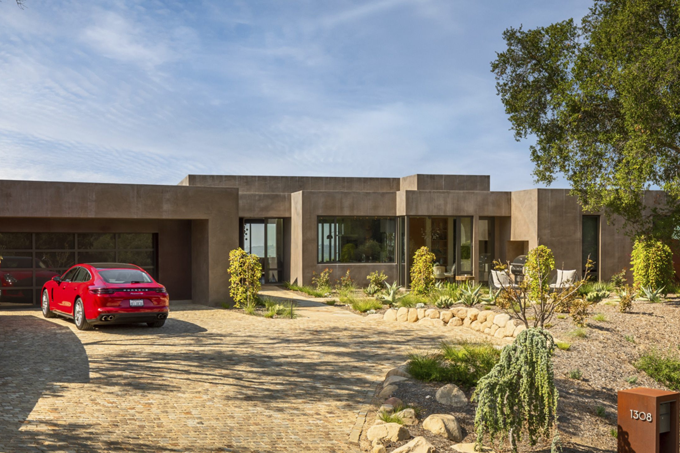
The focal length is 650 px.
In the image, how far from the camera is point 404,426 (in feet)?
26.9

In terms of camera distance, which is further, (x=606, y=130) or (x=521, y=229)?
(x=521, y=229)

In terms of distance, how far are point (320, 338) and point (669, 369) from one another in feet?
23.0

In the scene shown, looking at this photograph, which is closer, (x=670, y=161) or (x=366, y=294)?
(x=670, y=161)

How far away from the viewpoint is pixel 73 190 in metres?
19.0

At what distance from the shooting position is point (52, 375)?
396 inches

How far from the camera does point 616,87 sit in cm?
1605

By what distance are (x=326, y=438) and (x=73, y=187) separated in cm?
1389

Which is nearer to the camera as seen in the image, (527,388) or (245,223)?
(527,388)

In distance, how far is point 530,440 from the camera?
777 cm

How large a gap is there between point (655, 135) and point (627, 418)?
9.86 metres

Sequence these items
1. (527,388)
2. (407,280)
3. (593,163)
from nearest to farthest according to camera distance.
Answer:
(527,388) → (593,163) → (407,280)

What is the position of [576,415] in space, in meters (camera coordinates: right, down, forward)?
(3.44, 2.75, 9.48)

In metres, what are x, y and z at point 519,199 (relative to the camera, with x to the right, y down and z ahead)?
(7.43, -1.13, 26.93)

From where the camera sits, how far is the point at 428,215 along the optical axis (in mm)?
26332

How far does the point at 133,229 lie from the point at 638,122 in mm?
15423

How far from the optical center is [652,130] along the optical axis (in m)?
15.6

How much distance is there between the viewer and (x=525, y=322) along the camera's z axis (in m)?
9.53

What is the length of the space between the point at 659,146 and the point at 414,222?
11.9 metres

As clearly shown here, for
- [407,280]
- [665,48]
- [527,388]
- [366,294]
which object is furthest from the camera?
[407,280]

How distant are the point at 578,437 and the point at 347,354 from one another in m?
4.91

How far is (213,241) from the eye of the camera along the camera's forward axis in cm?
2005

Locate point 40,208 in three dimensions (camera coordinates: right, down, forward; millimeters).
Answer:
(-8552, -518, 18760)
